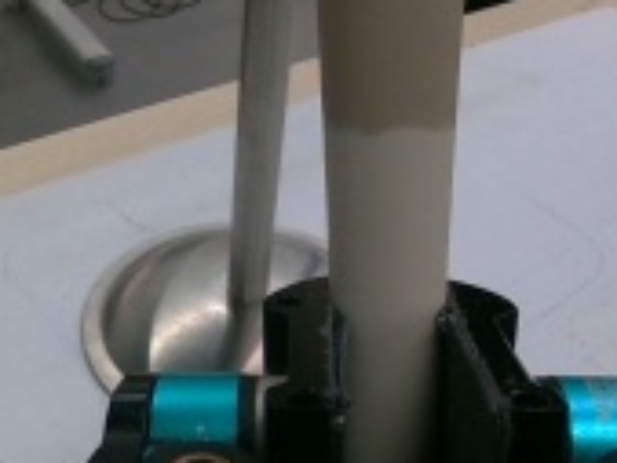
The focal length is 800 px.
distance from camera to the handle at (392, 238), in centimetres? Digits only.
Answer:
8.8
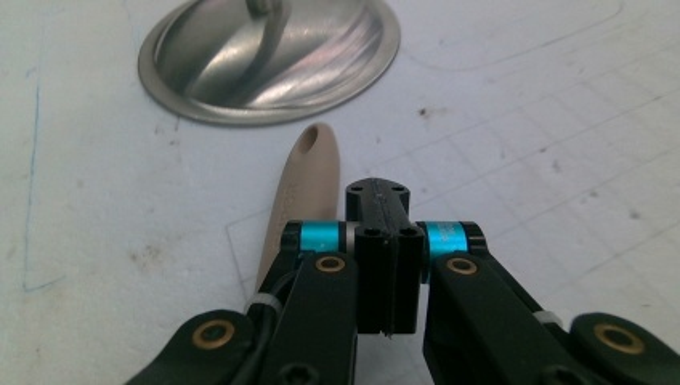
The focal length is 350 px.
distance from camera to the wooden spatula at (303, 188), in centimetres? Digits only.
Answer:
10.3
